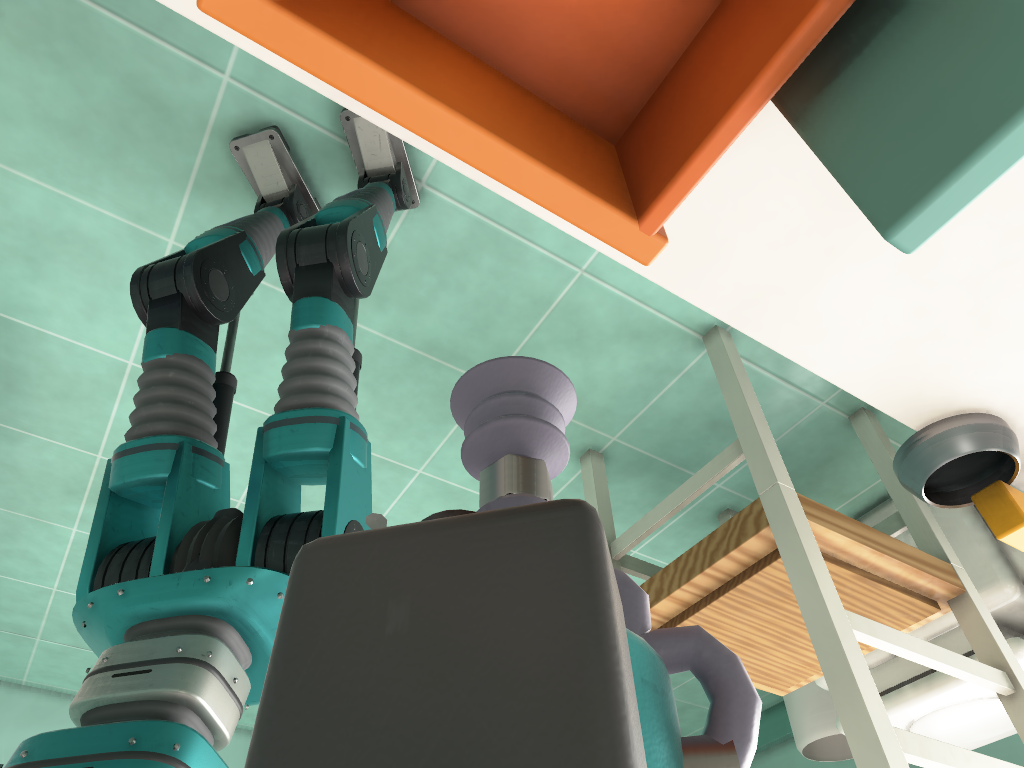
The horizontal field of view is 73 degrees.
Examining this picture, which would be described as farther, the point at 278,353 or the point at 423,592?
the point at 278,353

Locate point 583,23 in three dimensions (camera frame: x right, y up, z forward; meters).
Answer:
(0.024, 0.120, 0.230)

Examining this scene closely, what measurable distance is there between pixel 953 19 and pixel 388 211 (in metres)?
0.981

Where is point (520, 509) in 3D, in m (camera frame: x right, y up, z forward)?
(0.001, -0.012, 0.067)

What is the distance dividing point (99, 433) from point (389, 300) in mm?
846

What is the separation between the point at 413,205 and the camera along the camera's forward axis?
1.262 meters

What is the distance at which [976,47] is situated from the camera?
150 millimetres

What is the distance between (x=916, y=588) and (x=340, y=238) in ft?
3.951

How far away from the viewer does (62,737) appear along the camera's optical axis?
19.79 inches

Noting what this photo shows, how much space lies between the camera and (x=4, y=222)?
1296 mm

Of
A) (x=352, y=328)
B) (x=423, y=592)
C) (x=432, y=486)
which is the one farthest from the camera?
(x=432, y=486)

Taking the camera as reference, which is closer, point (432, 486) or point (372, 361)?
point (372, 361)

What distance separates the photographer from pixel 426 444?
1.727 meters

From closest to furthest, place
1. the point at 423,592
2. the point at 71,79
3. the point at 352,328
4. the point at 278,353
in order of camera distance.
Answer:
the point at 423,592, the point at 352,328, the point at 71,79, the point at 278,353

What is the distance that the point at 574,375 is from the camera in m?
1.581

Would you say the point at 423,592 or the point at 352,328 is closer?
the point at 423,592

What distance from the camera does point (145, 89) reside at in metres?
1.139

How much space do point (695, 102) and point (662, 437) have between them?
5.125 ft

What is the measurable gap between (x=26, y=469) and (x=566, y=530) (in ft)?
6.954

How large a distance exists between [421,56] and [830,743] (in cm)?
293.7

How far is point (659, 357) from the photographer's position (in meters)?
1.549

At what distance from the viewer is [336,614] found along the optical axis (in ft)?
0.205

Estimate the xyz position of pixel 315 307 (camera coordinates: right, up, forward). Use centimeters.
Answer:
(-22.4, 8.7, 78.3)
